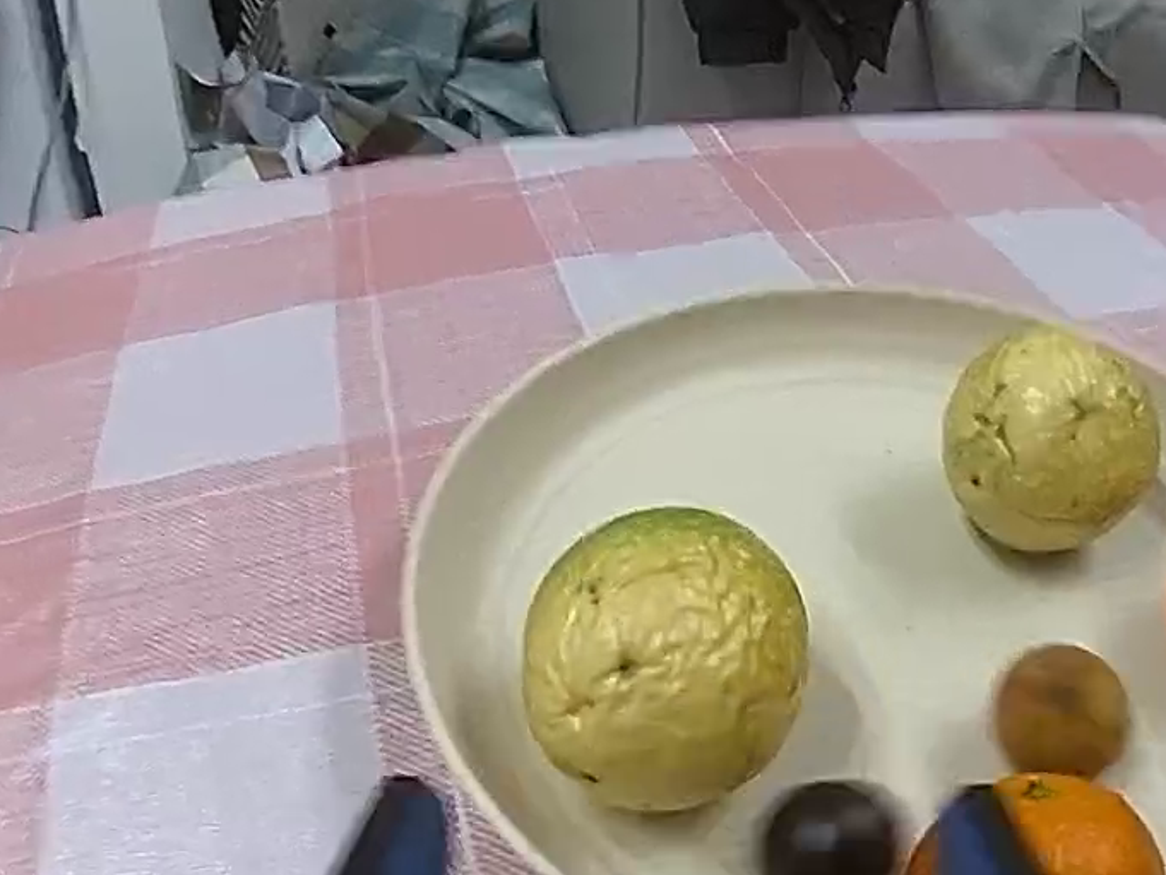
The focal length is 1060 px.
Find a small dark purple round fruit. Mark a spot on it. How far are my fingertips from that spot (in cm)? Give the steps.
Where the fingertips would meet: pixel (690, 801), depth ≈ 13.1 cm
Small dark purple round fruit: pixel (827, 857), depth ≈ 15.0 cm
Ahead = object depth − fingertip depth = 15.0 − 13.1 = 1.9 cm
Right of the fingertips ≈ 2.0 cm
Down from the fingertips ≈ 1.4 cm
Distance = √(ahead² + right² + down²) = √(1.9² + 2.0² + 1.4²) = 3.1 cm
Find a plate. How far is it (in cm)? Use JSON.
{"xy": [790, 408], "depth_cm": 26.5}
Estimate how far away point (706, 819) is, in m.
0.180
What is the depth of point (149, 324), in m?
0.313
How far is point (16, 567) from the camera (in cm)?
22.7
